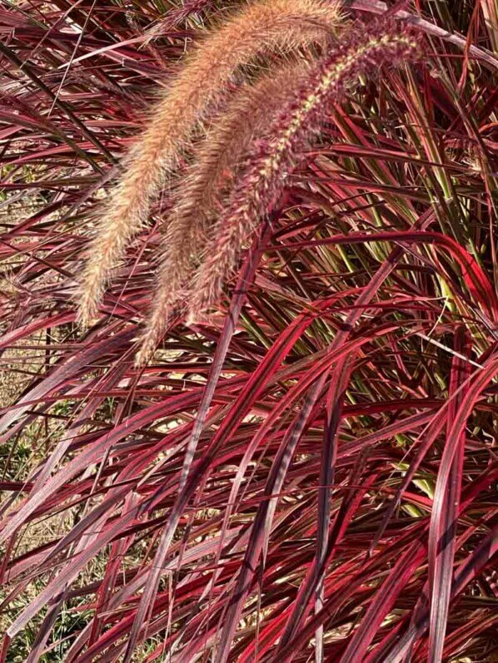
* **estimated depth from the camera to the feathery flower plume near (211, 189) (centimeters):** 90.9
